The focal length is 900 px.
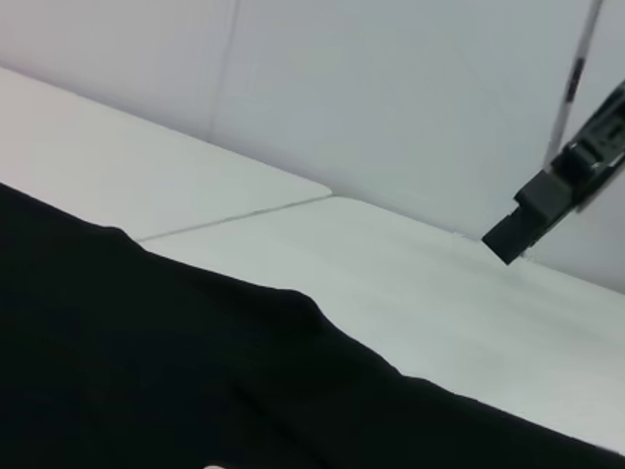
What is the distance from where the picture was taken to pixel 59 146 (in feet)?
2.734

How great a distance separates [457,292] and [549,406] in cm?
17.9

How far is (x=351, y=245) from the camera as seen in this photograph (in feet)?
2.476

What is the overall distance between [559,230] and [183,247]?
368 millimetres

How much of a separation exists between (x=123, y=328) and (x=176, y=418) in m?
0.089

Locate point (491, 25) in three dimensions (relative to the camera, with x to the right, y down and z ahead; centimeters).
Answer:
(16.7, -19.5, 83.1)

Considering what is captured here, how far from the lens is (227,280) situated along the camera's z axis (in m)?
0.573

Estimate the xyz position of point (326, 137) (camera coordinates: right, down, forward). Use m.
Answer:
(0.014, -0.100, 0.928)

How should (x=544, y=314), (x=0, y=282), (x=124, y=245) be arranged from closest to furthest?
(x=0, y=282) → (x=124, y=245) → (x=544, y=314)

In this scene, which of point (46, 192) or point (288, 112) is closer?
point (46, 192)

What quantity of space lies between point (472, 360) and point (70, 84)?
2.205 feet

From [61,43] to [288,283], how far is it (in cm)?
56.6

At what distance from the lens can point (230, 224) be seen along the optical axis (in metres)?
0.729

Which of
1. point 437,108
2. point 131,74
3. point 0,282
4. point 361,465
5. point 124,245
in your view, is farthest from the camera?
point 131,74

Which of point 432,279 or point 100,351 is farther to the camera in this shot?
point 432,279

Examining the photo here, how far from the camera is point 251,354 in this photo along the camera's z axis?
0.486 m

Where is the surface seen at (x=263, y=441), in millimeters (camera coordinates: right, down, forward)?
(-22, 93, 407)

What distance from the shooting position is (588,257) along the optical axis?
82.2 centimetres

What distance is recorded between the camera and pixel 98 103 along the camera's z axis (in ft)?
3.422

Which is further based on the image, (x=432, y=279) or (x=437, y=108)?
(x=437, y=108)

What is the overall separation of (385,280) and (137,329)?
251 millimetres

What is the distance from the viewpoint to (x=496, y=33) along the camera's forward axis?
0.830m

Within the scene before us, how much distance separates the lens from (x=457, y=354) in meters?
0.577
